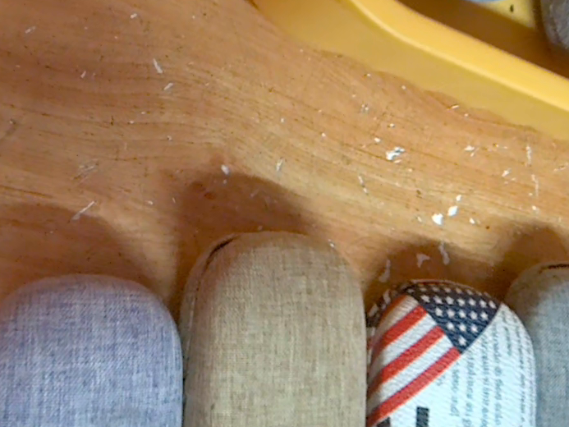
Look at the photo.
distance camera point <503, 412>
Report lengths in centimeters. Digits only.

21.5

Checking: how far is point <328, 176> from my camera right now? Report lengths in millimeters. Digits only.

219

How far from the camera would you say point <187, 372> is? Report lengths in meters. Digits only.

0.170

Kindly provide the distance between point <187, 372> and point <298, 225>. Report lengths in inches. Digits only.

2.7

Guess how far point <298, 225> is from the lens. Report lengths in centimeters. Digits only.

21.4

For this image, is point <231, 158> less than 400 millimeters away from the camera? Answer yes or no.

Yes.

